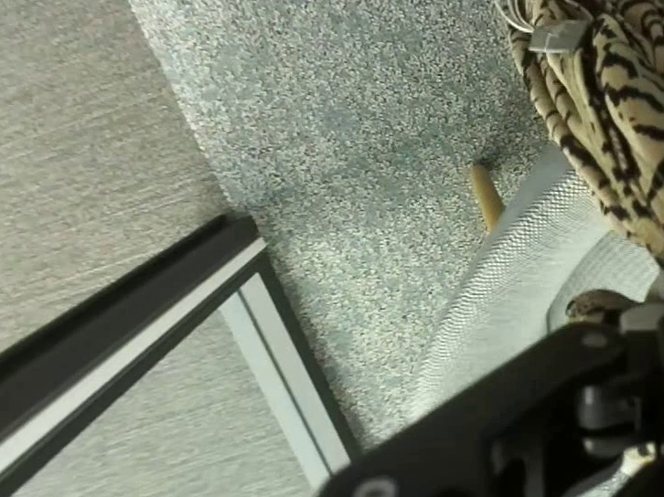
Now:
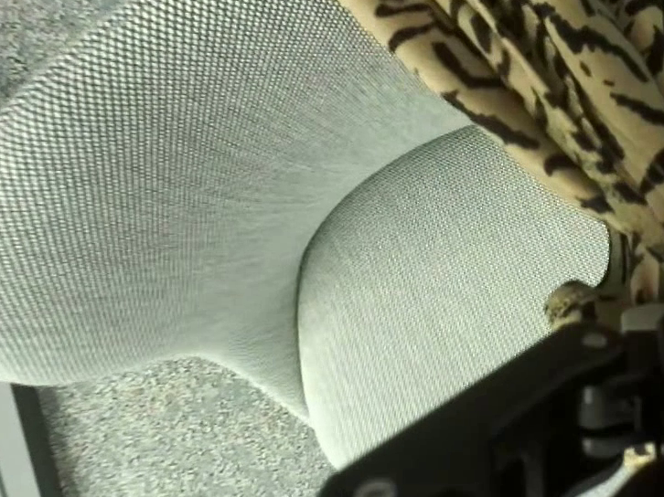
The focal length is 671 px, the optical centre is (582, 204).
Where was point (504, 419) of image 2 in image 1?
on the gripper
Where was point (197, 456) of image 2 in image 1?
hidden
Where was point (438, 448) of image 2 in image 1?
on the gripper
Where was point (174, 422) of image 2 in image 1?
hidden
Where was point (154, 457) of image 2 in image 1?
hidden
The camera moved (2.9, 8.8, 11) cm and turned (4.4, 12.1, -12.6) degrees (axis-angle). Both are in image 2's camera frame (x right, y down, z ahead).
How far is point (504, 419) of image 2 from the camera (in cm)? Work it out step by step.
Same point in image 1: it moves with the camera, so can't triangulate
Estimated depth ≈ 9.8 cm
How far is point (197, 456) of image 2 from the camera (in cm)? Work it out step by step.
Same point in image 1: hidden, so can't triangulate
Estimated depth ≈ 113.0 cm
